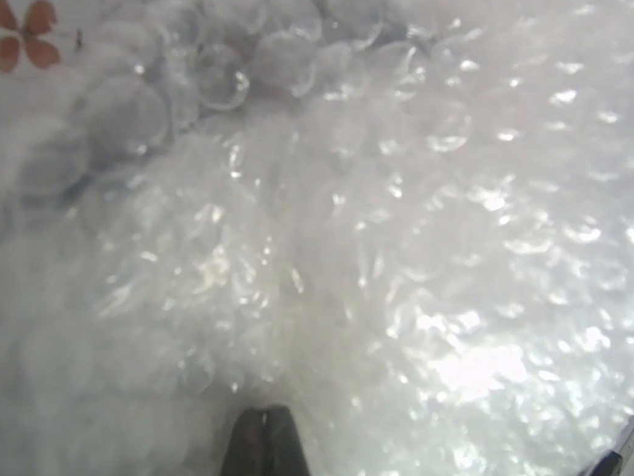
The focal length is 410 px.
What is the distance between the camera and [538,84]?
8.2 centimetres

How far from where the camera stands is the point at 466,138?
8.1 centimetres

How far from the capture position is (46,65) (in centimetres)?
6.2

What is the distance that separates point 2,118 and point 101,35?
2.0cm

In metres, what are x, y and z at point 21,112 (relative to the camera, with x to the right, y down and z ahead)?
(-0.048, -0.019, 0.061)

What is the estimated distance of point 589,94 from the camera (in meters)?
0.080

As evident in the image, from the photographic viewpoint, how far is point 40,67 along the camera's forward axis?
6.2 cm

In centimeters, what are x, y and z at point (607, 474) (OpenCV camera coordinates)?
(25.2, 19.0, 40.6)

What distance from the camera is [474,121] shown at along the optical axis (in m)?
0.081

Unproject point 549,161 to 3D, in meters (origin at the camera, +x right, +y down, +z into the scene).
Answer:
(0.044, -0.014, 0.081)

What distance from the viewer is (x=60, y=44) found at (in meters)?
0.062

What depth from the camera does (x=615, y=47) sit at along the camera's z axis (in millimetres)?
80

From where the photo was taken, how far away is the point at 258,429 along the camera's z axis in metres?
0.087
